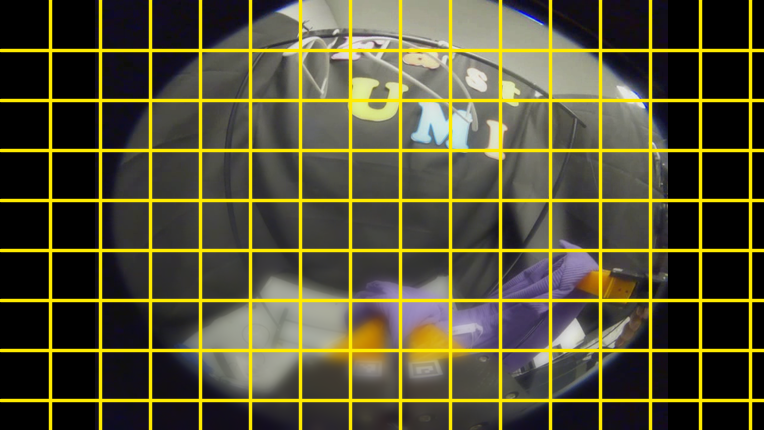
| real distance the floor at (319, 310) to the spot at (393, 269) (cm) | 59.4 |
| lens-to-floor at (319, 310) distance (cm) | 98.4 |
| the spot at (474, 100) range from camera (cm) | 97.1 |
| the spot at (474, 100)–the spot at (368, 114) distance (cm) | 75.0 |
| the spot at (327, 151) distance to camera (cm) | 100.2 |
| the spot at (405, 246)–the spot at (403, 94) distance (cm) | 111.7 |
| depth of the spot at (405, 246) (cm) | 124.0 |
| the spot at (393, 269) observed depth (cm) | 127.8 |
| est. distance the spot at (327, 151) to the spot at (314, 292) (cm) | 100.6 |
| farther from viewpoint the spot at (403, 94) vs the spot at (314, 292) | spot at (314, 292) |
